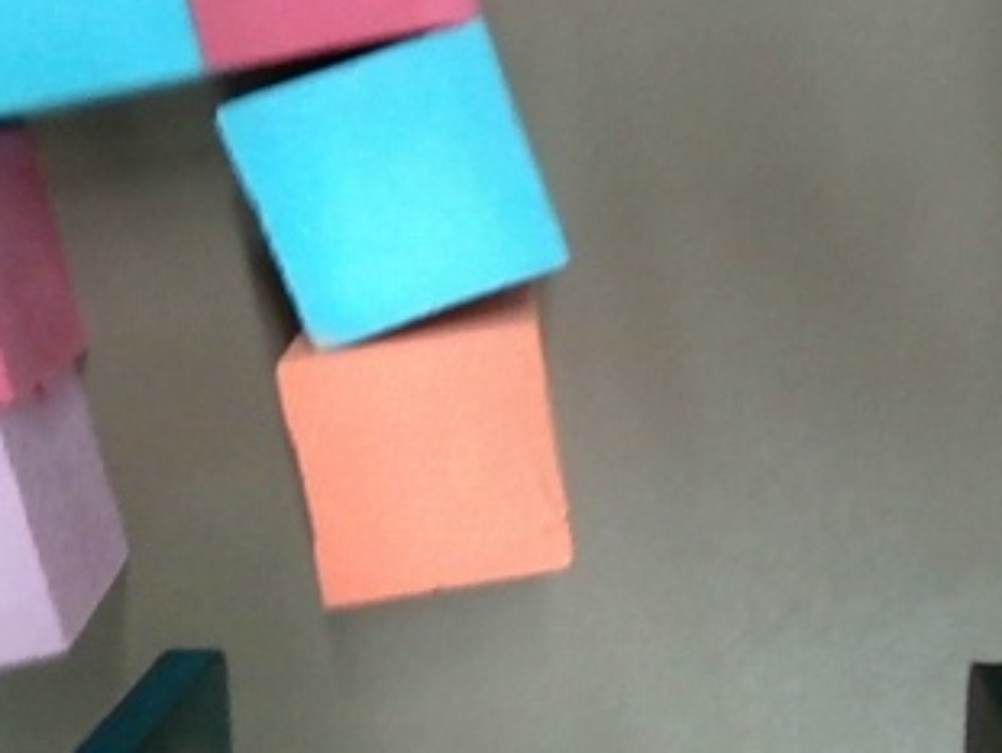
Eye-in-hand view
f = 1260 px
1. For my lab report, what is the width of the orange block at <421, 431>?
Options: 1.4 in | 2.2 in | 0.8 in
2.2 in
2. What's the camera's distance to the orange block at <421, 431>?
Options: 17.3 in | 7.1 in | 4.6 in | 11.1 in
11.1 in
